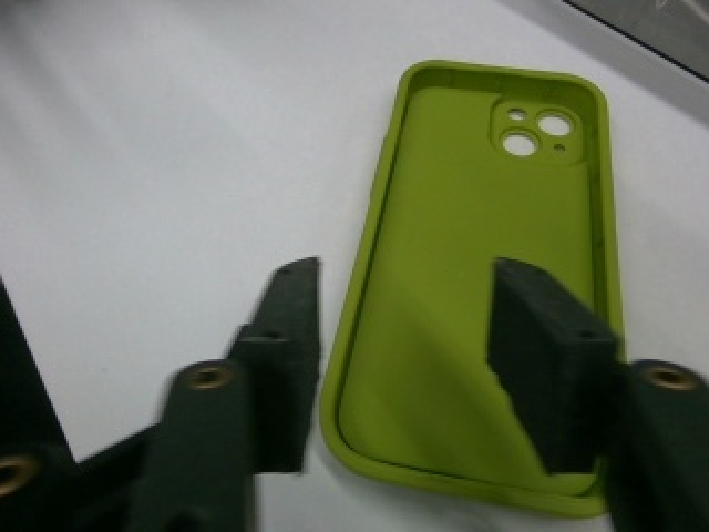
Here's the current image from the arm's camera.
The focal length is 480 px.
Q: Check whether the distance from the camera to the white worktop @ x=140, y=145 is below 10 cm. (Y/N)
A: N.
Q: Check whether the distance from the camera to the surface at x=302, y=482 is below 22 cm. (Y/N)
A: Y.
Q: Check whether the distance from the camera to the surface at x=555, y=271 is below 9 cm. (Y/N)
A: N.
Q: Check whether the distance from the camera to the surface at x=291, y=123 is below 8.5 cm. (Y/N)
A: N.
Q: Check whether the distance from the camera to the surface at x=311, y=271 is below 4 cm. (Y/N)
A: N.
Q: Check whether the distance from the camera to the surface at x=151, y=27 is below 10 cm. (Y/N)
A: N.
